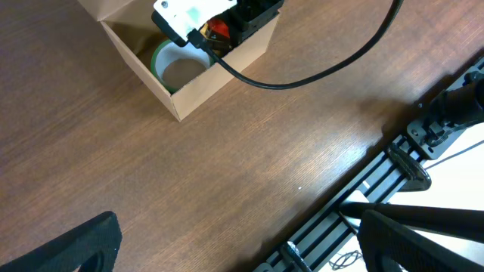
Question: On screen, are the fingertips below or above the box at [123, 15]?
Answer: Below.

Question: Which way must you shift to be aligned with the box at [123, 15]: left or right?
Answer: Left.

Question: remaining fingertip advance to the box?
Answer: 29.1 centimetres.

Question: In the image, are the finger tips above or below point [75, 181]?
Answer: Below.

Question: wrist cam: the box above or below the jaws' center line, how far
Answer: Up 7.4 centimetres.

